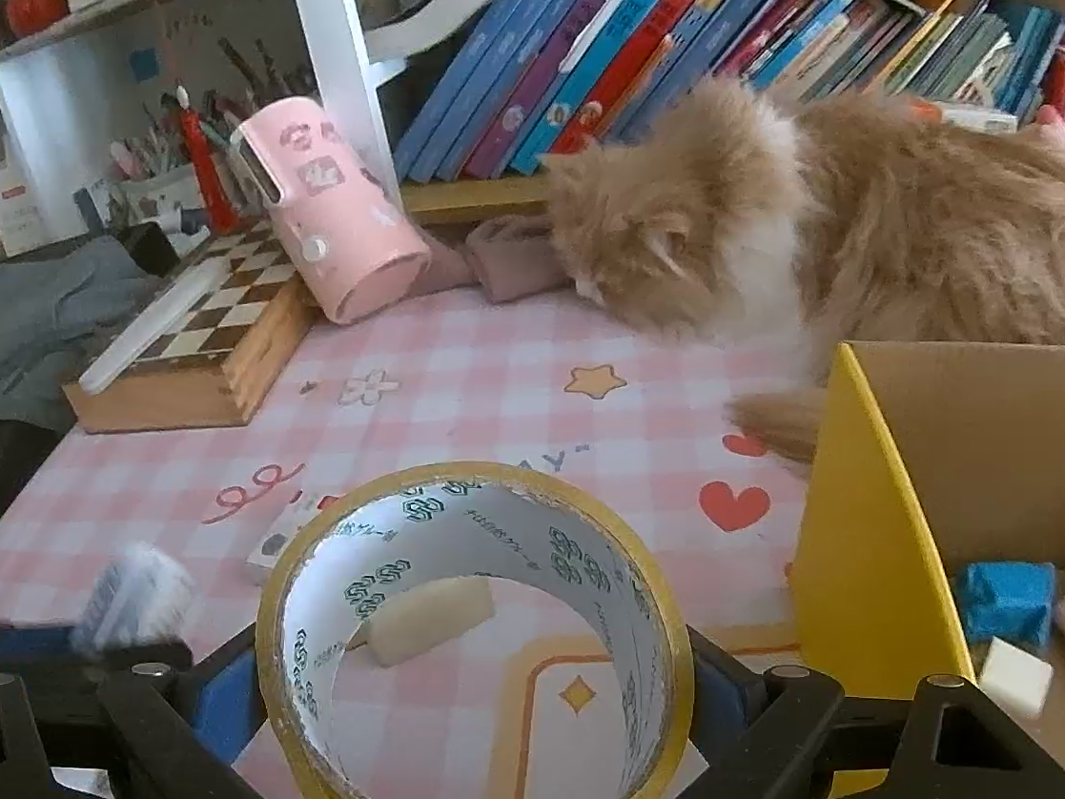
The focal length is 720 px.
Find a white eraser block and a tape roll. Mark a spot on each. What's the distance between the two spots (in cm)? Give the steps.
White eraser block: at (440, 610), depth ≈ 27.8 cm
Tape roll: at (456, 520), depth ≈ 13.7 cm
Difference across the image ≈ 4.8 cm
Depth difference = 27.8 - 13.7 = 14.1 cm
Total distance = √(difference across the image² + depth difference²) = √(4.8² + 14.1²) = 14.9 cm
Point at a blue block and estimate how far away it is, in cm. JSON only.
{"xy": [1002, 597], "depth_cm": 21.2}
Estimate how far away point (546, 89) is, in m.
0.541
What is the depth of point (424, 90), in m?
0.582
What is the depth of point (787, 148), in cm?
37.1
